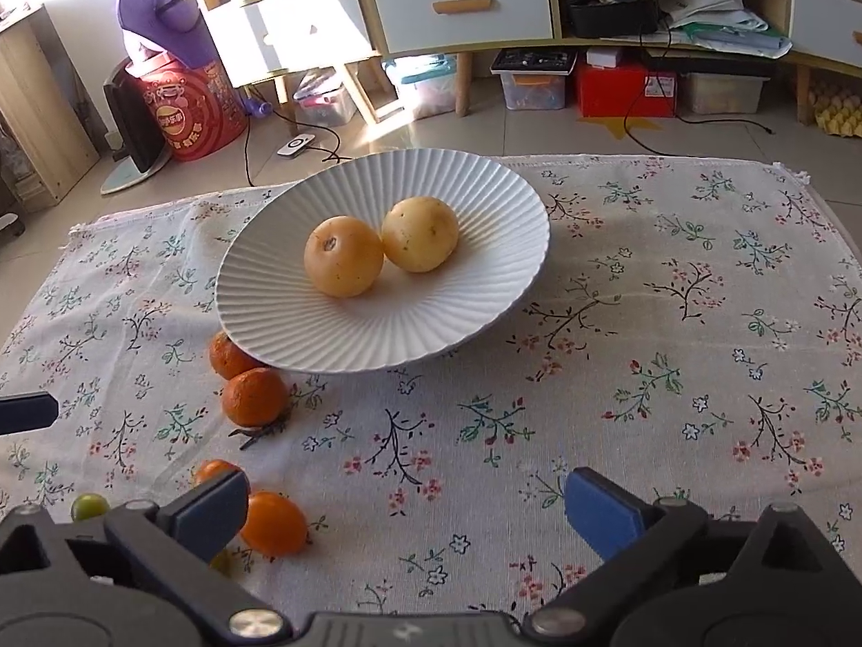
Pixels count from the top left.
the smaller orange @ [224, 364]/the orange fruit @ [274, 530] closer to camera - the orange fruit
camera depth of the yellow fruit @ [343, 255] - 301 mm
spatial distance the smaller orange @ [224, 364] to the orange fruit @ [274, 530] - 122 mm
